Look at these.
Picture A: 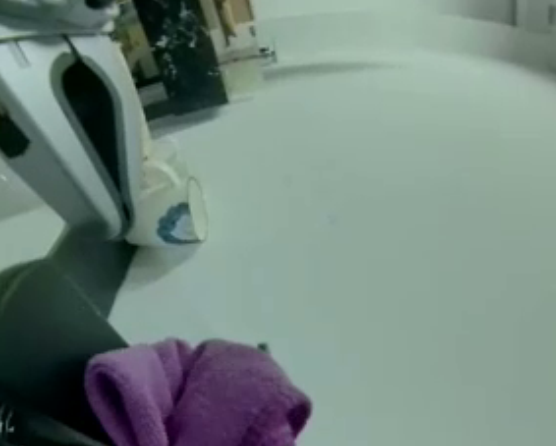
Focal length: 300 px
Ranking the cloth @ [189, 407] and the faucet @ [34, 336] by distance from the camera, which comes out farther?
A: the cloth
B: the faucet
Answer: A
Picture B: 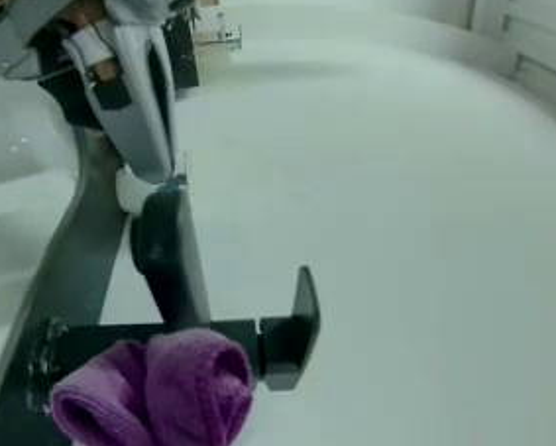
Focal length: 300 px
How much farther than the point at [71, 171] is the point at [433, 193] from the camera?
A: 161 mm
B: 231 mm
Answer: B
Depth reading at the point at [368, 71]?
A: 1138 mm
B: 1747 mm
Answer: A
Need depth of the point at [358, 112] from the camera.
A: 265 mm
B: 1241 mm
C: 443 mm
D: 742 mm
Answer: D
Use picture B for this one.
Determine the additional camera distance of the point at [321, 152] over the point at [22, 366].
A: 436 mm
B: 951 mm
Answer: A
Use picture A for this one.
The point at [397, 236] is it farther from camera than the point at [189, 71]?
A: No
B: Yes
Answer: A
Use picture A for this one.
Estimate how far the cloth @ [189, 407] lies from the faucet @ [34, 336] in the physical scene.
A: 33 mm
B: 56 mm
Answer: B
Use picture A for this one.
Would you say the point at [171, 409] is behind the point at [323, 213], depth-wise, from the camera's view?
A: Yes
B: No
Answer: B
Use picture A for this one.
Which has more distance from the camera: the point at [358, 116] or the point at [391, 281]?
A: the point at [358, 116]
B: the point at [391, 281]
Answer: A
